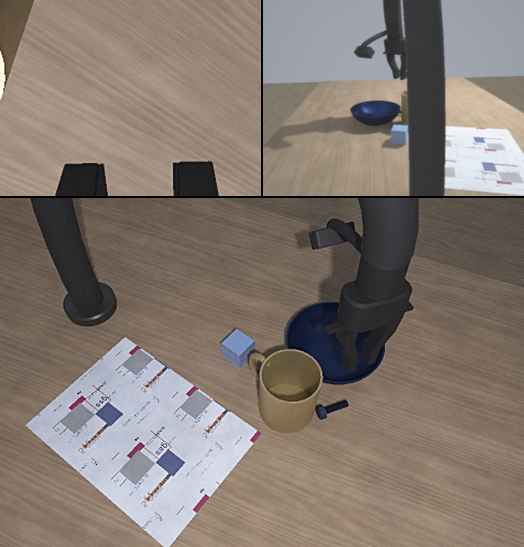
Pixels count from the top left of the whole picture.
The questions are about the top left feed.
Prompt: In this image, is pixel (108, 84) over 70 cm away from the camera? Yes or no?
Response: no

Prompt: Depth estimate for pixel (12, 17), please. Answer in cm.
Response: 16.8 cm, roughly.

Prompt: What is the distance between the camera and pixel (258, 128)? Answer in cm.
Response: It's roughly 32.8 cm from the lens.

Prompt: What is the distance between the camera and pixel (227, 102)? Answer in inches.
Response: It's about 12.3 in away.

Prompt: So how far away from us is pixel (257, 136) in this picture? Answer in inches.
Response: 13.1 in.

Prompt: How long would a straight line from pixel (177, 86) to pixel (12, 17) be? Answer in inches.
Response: ~6.0 in

